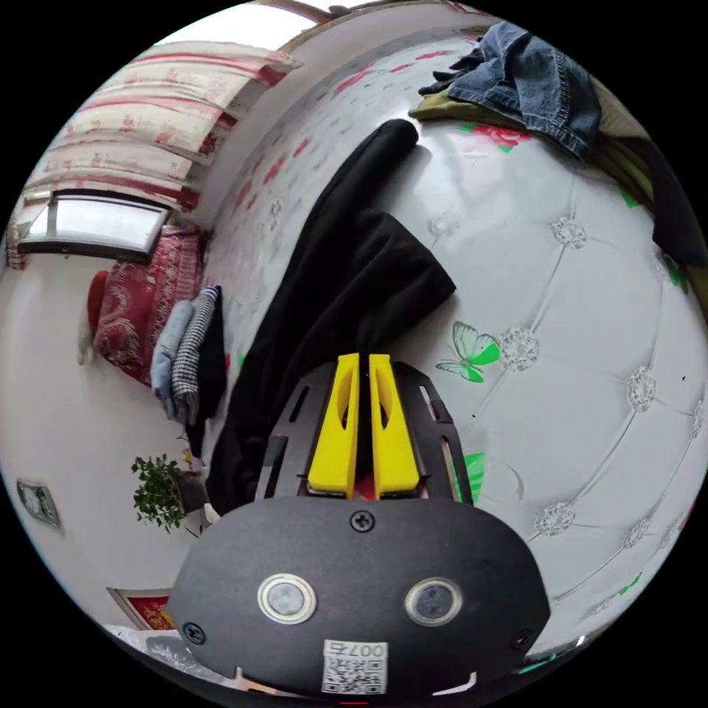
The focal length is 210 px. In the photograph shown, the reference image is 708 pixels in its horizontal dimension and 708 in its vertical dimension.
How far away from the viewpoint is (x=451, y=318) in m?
0.16

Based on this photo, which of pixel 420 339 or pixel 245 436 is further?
pixel 245 436

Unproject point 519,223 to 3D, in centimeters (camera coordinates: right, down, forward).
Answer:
(14.1, -11.8, 12.0)

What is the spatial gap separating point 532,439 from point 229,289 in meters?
0.79

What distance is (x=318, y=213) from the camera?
0.708 ft

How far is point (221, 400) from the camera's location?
564 mm

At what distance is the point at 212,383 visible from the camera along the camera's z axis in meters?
0.51

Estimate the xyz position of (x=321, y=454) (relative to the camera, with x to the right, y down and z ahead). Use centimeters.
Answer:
(-1.2, 3.2, 6.7)

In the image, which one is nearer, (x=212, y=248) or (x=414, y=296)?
(x=414, y=296)

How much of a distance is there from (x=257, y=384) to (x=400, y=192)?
335 millimetres

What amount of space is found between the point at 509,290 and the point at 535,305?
0.94 inches

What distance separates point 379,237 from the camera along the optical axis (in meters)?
0.18

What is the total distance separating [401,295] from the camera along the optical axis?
17.2 centimetres

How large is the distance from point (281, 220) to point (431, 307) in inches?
16.88

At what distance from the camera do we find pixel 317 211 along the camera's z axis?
0.22 metres

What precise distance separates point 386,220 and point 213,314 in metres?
0.65

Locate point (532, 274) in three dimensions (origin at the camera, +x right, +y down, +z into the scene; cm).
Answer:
(13.8, -6.7, 11.8)

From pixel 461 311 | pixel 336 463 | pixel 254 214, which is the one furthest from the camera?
pixel 254 214

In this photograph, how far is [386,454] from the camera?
67 mm

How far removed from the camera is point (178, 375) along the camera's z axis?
0.42 meters

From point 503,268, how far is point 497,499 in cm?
18.5

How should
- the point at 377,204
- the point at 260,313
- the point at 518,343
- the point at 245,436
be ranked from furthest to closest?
the point at 260,313 → the point at 245,436 → the point at 377,204 → the point at 518,343

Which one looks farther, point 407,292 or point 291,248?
point 291,248
